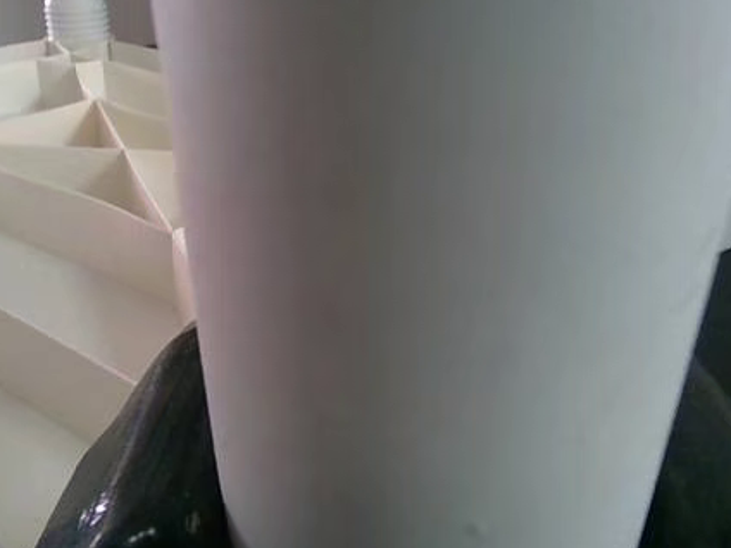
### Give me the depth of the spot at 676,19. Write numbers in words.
Five centimetres

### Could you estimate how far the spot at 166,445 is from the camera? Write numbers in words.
Six centimetres

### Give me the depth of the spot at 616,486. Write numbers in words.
Six centimetres

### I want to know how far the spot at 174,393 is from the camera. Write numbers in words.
Seven centimetres

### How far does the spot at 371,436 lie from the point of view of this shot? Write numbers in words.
Five centimetres

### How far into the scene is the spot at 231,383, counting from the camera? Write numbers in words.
Six centimetres

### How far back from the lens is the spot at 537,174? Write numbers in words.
Five centimetres

